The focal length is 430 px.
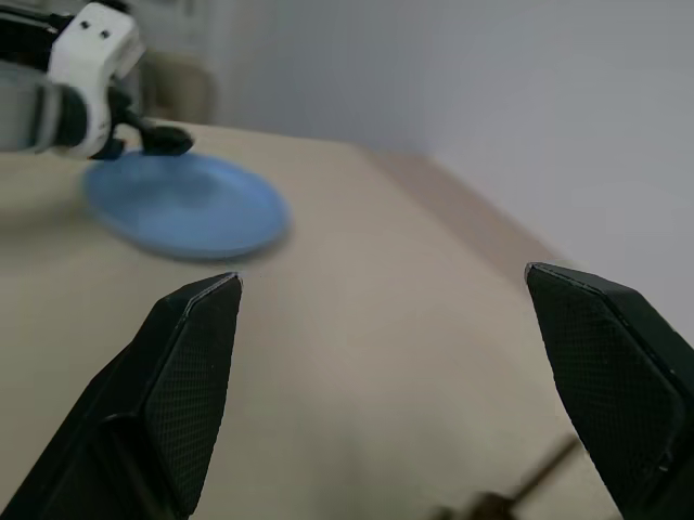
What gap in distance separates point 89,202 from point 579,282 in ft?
1.347

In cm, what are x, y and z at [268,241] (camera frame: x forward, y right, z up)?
(44.0, -7.5, 1.9)

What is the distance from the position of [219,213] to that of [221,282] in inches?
14.82

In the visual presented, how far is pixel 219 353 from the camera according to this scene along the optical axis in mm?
84

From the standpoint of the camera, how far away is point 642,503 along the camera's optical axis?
2.51 inches

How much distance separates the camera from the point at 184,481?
6.7 cm

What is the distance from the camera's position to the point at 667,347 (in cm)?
6.3

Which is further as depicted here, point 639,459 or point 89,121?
point 89,121

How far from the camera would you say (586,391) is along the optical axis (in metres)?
0.077

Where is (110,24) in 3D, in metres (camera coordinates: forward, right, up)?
(0.319, -0.175, 0.178)

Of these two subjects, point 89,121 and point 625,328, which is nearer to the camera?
point 625,328

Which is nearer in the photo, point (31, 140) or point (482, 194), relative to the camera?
point (31, 140)

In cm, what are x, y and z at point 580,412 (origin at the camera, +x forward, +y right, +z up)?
(7.9, 4.4, -2.8)

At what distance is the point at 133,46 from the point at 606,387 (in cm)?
39.3

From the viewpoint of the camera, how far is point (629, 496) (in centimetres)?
6.6

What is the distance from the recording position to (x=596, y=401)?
7.4 centimetres

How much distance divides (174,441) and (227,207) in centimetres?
42.0

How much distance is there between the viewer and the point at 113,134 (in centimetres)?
35.9

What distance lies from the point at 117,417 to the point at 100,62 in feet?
1.108

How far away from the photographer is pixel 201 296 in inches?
3.09

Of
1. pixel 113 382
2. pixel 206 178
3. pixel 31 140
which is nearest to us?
pixel 113 382

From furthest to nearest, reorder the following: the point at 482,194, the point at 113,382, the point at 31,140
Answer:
1. the point at 482,194
2. the point at 31,140
3. the point at 113,382
